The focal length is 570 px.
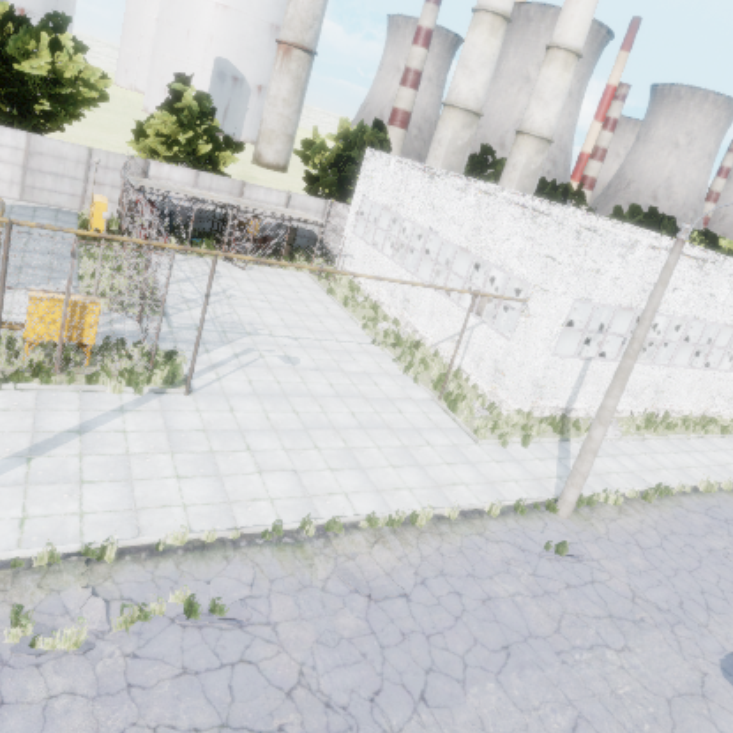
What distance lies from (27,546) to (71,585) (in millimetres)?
1287

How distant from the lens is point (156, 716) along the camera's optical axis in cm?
915

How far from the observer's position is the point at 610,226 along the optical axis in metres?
45.5

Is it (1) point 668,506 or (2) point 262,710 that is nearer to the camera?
(2) point 262,710

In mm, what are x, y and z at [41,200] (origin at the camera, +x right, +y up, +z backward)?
(-17911, 9369, -31462)

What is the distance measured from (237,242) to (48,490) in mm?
20197

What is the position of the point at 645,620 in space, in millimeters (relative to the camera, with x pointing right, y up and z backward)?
(6663, -5927, -13841)

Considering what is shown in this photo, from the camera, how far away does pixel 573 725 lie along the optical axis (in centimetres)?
1082

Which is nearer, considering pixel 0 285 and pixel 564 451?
pixel 0 285

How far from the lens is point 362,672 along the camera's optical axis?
10.7 metres

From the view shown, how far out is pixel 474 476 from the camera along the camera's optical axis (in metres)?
17.7

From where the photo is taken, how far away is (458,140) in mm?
36692

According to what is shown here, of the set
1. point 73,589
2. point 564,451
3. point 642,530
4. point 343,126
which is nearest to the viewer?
point 73,589

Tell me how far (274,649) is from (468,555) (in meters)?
5.50

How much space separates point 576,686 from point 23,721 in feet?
30.8

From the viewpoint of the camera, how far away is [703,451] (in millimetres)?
24919

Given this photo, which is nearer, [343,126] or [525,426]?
[525,426]

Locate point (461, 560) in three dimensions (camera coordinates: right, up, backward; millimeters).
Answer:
(2337, -4544, -14039)

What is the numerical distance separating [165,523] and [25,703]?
158 inches

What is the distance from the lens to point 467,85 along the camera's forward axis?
35394 millimetres

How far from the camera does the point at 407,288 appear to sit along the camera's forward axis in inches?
1146

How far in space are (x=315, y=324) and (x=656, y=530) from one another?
51.7ft

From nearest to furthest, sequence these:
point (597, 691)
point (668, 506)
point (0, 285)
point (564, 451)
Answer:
point (597, 691), point (0, 285), point (668, 506), point (564, 451)
